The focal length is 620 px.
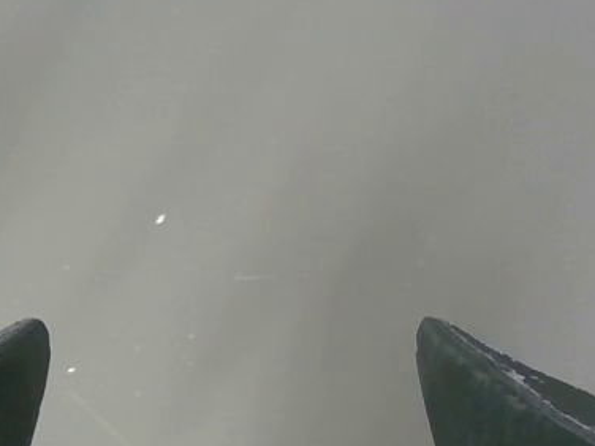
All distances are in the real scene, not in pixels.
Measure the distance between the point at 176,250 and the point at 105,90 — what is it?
13.7 cm

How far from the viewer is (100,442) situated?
13.47 inches

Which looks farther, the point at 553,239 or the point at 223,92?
the point at 223,92

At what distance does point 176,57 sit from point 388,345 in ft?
0.789

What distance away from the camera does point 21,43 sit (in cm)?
46.2

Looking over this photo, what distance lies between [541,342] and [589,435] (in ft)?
0.803

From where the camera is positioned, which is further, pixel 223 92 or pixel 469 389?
pixel 223 92

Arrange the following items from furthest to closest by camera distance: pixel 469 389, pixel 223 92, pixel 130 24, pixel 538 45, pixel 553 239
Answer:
pixel 130 24, pixel 223 92, pixel 538 45, pixel 553 239, pixel 469 389

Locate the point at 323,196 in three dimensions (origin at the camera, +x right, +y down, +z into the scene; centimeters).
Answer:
(1.5, -1.5, 36.5)

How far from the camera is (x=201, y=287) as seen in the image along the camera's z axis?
1.187 ft

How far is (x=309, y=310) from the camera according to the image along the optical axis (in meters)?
0.343

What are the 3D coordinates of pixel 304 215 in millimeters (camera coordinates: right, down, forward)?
(4, -4, 363)

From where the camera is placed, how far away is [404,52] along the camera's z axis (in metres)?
0.386

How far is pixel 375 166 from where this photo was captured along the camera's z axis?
0.364m

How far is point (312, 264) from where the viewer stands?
352 millimetres

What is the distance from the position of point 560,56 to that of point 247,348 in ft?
0.789

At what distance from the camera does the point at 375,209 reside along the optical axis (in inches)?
13.98

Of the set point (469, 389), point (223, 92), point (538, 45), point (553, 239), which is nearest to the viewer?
point (469, 389)

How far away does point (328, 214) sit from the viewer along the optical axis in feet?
1.182

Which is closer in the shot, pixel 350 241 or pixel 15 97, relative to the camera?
pixel 350 241

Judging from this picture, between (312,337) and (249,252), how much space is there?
0.208ft

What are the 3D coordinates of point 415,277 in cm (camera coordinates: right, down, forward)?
(6.2, 3.0, 33.7)

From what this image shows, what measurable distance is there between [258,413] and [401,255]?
0.115 m
